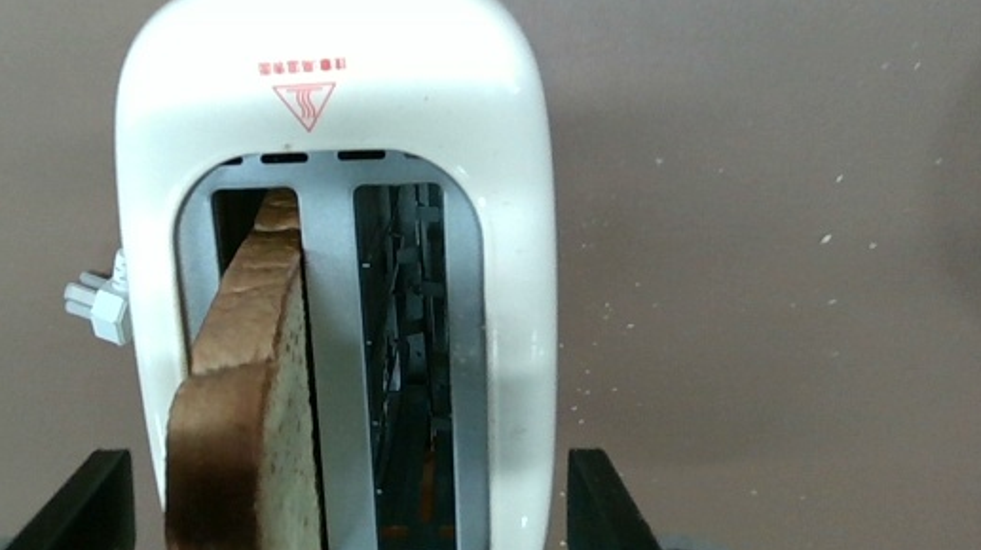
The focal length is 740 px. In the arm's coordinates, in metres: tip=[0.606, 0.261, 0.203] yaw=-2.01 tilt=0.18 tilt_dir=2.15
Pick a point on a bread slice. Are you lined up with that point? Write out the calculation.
Bread slice: pixel (247, 456)
Spot straight below the gripper: (388, 330)
Offset right in the image ≈ -0.021 m
Offset up in the image ≈ 0.009 m (measured in the arm's xy plane; from this camera angle, the point appears below the landing spot)
Image right, in the arm's axes = (cos(yaw), sin(yaw)) = (cos(-2.01), sin(-2.01)) = (-0.425, -0.905)
Image up, in the arm's axes = (-sin(yaw), cos(yaw)) = (0.905, -0.425)
Move = offset right × image right + offset up × image up = -0.021 × (-0.425, -0.905) + 0.009 × (0.905, -0.425) = (0.017, 0.015) m
New position = tip + move = (0.606, 0.261) + (0.017, 0.015) = (0.623, 0.276) m
Length of the move = √(0.017² + 0.015²) = 0.023 m
Lined up (within 0.02 m)? 0.023 ≥ 0.02, so no
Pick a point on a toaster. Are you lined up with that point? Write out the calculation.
Toaster: pixel (336, 103)
Spot straight below the gripper: (388, 330)
Offset right in the image ≈ -0.011 m
Offset up in the image ≈ 0.075 m
Image right, in the arm's axes = (cos(yaw), sin(yaw)) = (cos(-2.01), sin(-2.01)) = (-0.425, -0.905)
Image up, in the arm's axes = (-sin(yaw), cos(yaw)) = (0.905, -0.425)
Move = offset right × image right + offset up × image up = -0.011 × (-0.425, -0.905) + 0.075 × (0.905, -0.425) = (0.073, -0.022) m
New position = tip + move = (0.606, 0.261) + (0.073, -0.022) = (0.679, 0.239) m
Length of the move = √(0.073² + (-0.022)²) = 0.076 m
Lined up (within 0.02 m)? 0.076 ≥ 0.02, so no
